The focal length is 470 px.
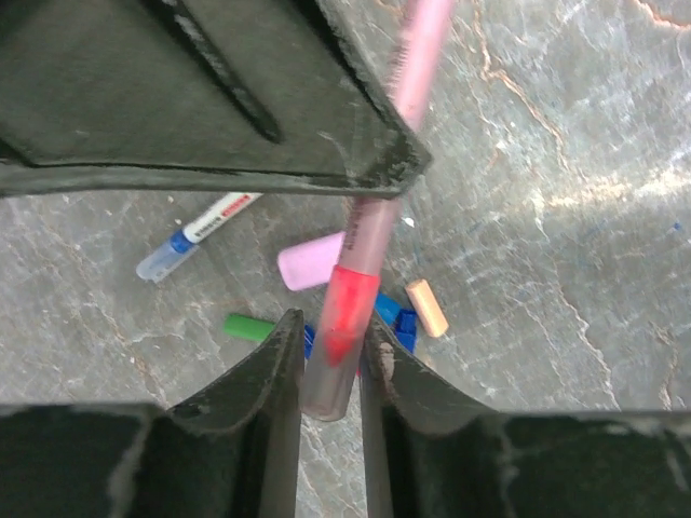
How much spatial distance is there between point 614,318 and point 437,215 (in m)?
0.107

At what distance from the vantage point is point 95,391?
12.32 inches

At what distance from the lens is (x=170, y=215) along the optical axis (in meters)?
0.268

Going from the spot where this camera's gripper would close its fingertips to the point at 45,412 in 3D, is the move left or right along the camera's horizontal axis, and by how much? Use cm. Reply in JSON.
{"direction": "left", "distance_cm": 1.8}

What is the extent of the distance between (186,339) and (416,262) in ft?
0.494

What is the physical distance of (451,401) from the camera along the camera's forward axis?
7.8 centimetres

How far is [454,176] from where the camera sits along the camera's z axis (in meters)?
0.237

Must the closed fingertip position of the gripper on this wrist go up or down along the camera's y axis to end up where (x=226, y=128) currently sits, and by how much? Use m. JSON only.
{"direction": "up", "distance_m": 0.042}

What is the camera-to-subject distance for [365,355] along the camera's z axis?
102mm

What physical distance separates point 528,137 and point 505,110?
17 millimetres

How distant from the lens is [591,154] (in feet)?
0.737

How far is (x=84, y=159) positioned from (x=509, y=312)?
22.6 cm

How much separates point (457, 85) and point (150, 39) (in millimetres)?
181

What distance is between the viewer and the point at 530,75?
0.220 metres

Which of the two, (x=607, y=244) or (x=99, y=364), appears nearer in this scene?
(x=607, y=244)

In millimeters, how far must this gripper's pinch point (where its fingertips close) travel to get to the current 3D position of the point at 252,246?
129

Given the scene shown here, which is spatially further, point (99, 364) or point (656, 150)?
point (99, 364)

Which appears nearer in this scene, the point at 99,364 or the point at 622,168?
the point at 622,168

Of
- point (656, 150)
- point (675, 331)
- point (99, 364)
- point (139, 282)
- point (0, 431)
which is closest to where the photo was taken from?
point (0, 431)

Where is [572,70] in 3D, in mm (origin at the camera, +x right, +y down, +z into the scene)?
(105, -87, 216)

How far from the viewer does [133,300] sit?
0.289 meters

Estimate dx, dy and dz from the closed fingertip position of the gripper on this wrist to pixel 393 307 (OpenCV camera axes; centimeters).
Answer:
(3.0, 0.7, 10.3)

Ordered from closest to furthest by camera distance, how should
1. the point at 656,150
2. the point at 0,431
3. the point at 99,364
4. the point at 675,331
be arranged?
1. the point at 0,431
2. the point at 656,150
3. the point at 675,331
4. the point at 99,364

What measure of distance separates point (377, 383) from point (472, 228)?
16.9cm

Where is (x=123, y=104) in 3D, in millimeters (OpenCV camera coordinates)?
(-35, -25, 74)

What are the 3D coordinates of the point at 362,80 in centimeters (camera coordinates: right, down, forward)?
(0.3, -3.6, 9.3)

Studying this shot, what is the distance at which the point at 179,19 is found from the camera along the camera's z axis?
0.242ft
